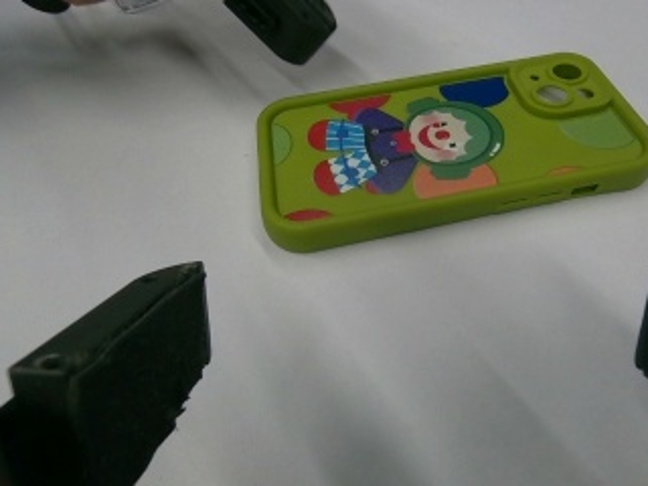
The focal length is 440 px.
Q1. If you measured the green case with a tape, what would you get along its longest side in centimetres? Number only.
A1. 14.8

